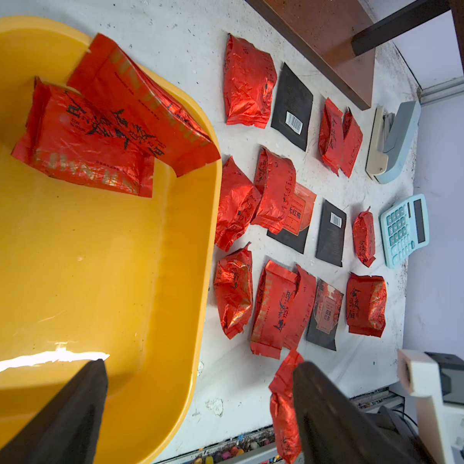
Prompt: Hey, how wide's the red foil sachet near (249, 65)?
Response: 5.7 cm

Prompt: So how far away from us is the red foil sachet near (249, 65) in this picture?
Response: 28.2 cm

